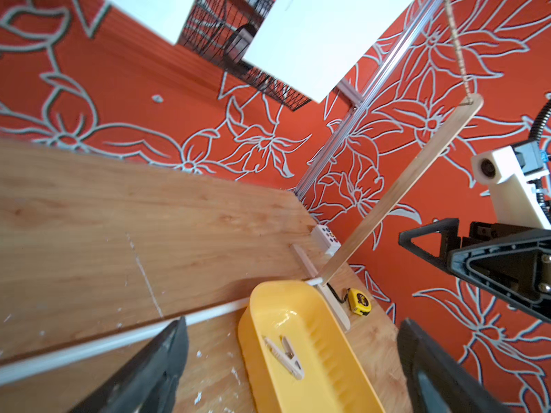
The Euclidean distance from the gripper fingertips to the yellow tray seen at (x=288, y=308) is 36.5 cm.
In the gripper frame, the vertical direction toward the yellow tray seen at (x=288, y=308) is down.
